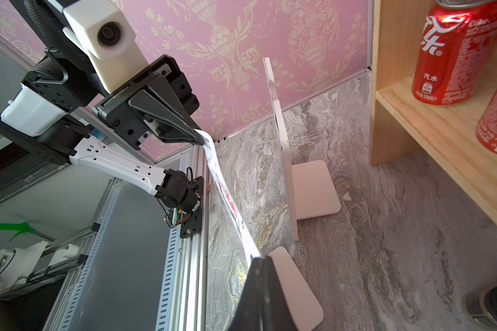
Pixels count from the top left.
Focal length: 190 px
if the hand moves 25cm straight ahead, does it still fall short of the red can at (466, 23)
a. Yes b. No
b

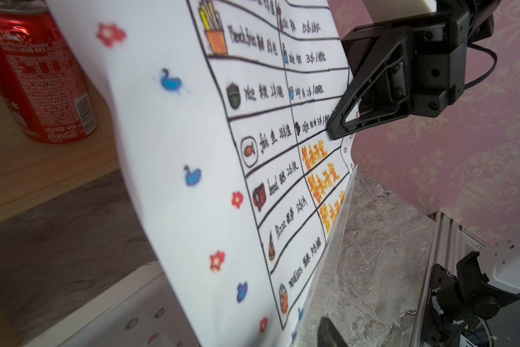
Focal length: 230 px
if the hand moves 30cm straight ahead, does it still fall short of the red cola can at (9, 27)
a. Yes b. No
b

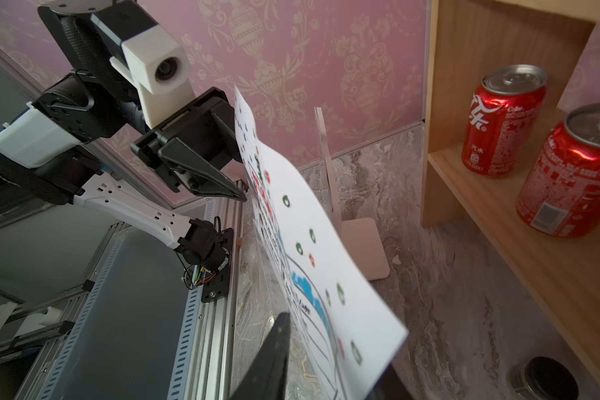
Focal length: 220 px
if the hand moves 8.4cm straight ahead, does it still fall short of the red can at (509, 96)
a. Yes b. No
a

